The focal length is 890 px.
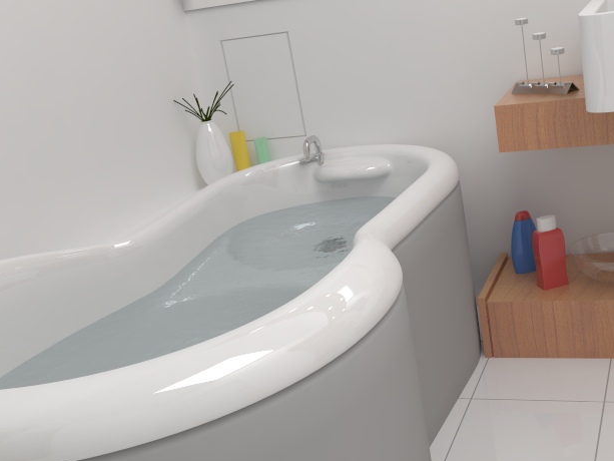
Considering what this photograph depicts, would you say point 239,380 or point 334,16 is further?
point 334,16

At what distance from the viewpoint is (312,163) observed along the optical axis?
272 centimetres

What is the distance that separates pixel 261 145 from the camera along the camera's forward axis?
9.47ft

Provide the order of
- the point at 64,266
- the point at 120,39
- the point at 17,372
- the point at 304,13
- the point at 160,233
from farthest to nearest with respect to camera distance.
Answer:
the point at 304,13 → the point at 120,39 → the point at 160,233 → the point at 64,266 → the point at 17,372

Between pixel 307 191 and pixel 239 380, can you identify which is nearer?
pixel 239 380

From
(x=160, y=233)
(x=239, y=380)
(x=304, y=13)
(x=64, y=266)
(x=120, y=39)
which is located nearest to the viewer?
(x=239, y=380)

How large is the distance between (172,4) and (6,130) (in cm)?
87

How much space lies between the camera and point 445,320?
2.20 metres

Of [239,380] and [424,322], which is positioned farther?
[424,322]

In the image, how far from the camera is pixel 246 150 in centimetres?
292

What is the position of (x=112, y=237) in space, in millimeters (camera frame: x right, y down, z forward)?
(-531, 17, 2481)

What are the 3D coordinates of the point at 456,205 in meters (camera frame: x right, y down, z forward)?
(0.39, -0.06, 2.30)

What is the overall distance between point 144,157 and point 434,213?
3.06 feet

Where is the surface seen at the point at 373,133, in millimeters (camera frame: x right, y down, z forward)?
(207, -302, 2763)

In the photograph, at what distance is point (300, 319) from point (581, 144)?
3.89ft

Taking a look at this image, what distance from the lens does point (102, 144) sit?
246 centimetres

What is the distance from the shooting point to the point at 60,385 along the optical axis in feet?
3.88

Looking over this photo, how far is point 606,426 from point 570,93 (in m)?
0.82

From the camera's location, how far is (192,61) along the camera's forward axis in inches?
114

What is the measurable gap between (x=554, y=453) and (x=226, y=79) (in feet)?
5.19

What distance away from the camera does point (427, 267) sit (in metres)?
2.09

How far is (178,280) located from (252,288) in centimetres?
24

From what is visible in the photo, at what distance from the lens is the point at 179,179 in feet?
9.19
